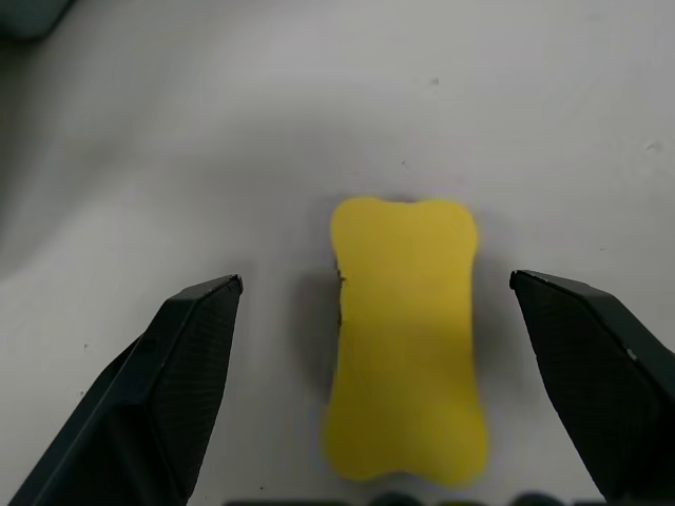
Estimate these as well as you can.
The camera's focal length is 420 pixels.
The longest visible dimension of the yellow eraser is 6.0 centimetres.
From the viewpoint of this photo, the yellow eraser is 8.8 centimetres away.
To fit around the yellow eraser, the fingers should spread 3.0 centimetres.
